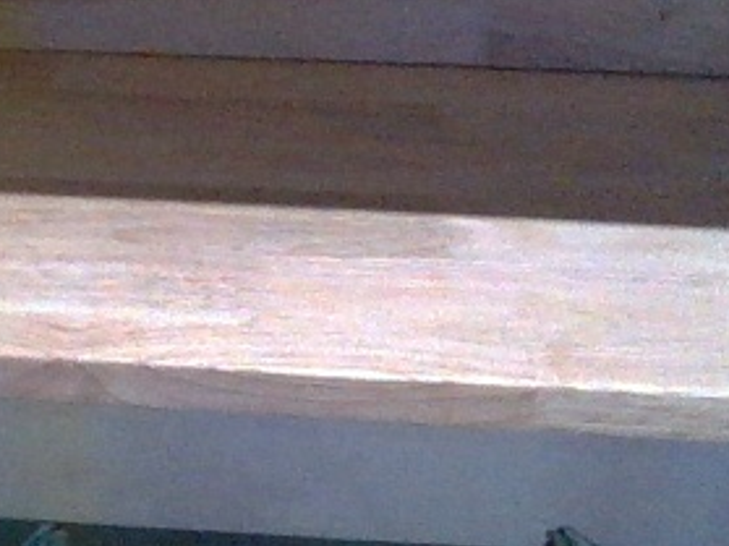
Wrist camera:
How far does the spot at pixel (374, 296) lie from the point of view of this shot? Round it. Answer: 33 centimetres
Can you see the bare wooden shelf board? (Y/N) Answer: Y
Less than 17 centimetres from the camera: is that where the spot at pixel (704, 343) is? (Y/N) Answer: N
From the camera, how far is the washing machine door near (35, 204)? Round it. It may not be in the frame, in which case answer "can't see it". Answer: can't see it
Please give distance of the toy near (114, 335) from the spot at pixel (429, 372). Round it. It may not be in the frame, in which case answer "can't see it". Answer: can't see it
